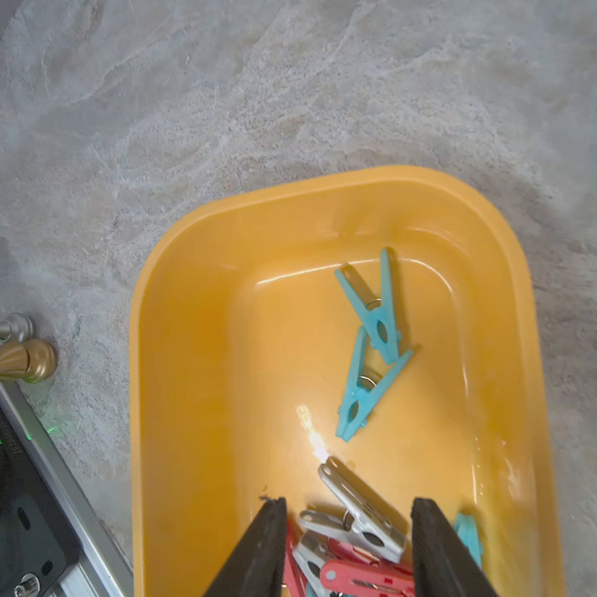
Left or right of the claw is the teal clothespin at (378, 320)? right
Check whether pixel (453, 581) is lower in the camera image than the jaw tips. yes
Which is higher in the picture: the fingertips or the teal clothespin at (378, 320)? the teal clothespin at (378, 320)
